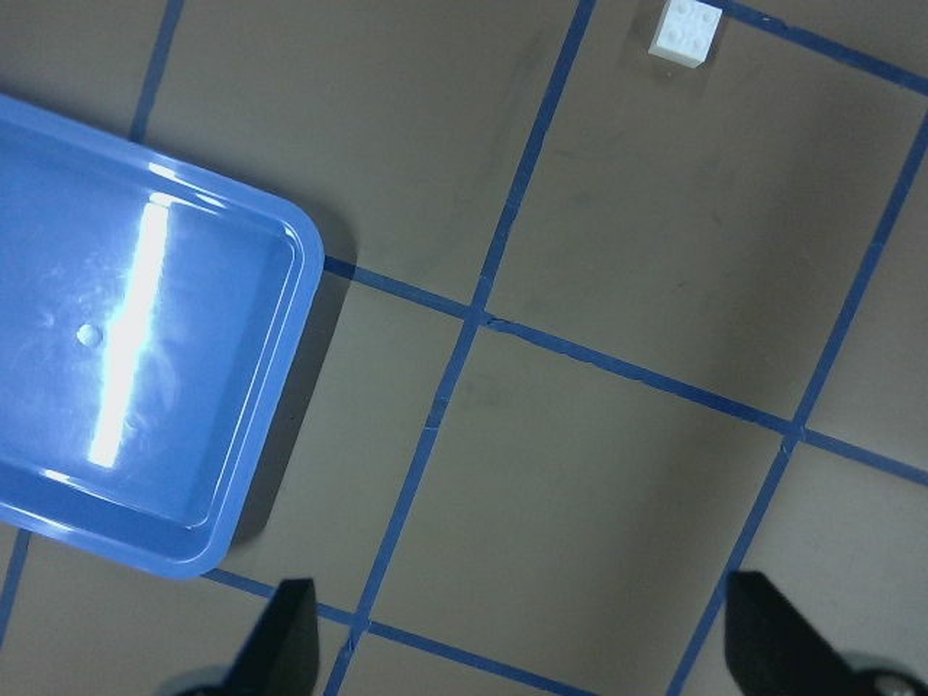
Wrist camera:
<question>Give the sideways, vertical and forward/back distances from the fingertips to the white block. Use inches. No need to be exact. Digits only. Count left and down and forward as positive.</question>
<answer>-5, -9, 11</answer>
